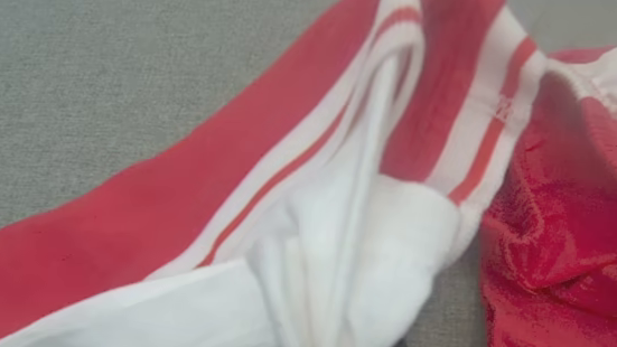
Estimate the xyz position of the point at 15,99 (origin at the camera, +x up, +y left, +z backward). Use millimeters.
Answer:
(35, 141, -275)

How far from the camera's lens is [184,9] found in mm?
304

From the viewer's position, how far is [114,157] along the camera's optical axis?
244 mm

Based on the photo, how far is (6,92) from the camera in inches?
10.99

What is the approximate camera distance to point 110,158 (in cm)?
24.4

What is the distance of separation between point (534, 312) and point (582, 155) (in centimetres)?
5.2

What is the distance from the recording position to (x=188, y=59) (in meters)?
0.278

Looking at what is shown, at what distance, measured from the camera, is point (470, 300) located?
191 millimetres

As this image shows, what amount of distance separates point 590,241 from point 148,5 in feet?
0.824

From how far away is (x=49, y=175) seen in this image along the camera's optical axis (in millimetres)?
243

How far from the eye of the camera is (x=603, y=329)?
166 millimetres

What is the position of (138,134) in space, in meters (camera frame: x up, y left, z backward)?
(0.017, 0.075, -0.251)

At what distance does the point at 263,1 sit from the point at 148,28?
0.061 m

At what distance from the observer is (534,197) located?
0.178 meters

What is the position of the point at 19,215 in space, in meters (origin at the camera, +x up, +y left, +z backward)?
(-0.018, 0.120, -0.233)
